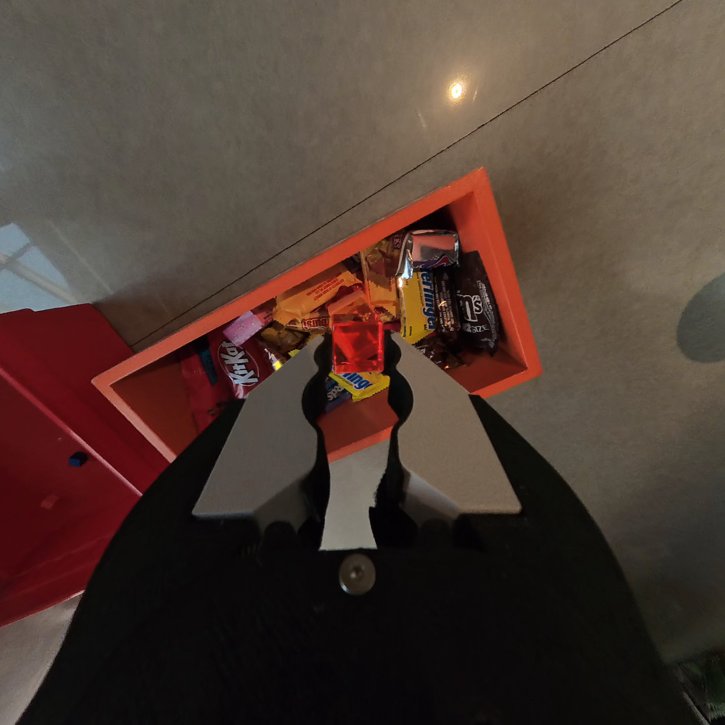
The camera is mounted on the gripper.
Operator: what's the real distance the spot at <245, 502> to the spot at <68, 293>
Measure in cm.
Robot: 31.6 centimetres
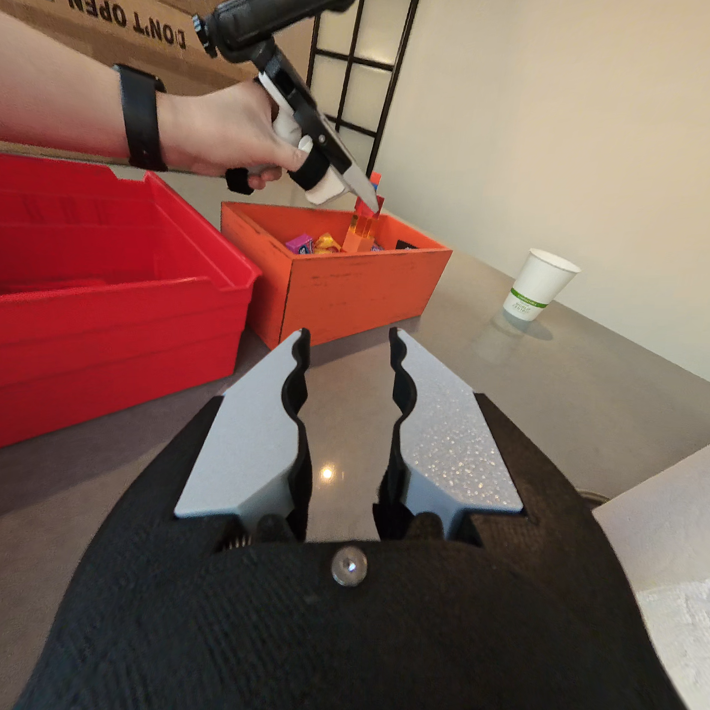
Operator: what's the real distance the spot at <228, 131> to the spot at <293, 298>
Measure in cm.
Robot: 14.3 centimetres
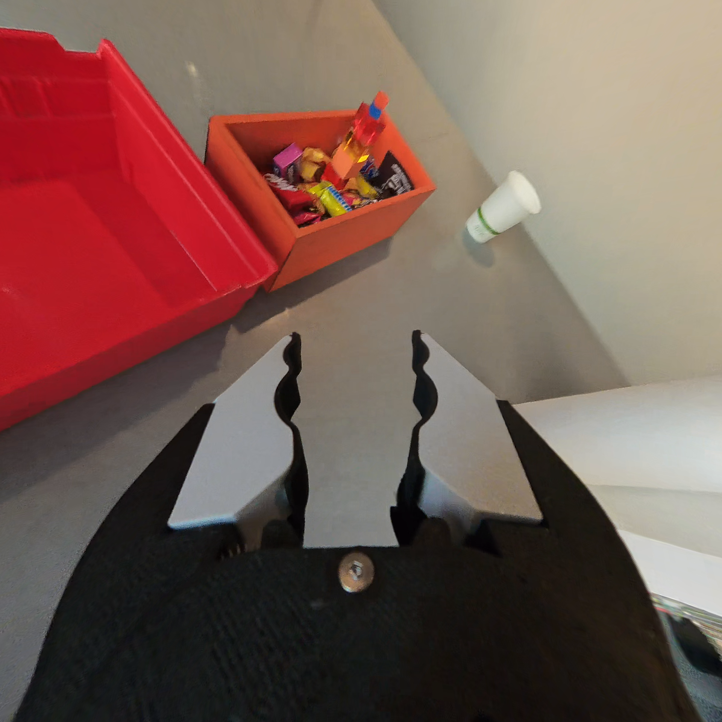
Operator: what's the real distance the spot at <266, 426> to the spot at <202, 75>
Measure in cm.
Robot: 53.0 centimetres
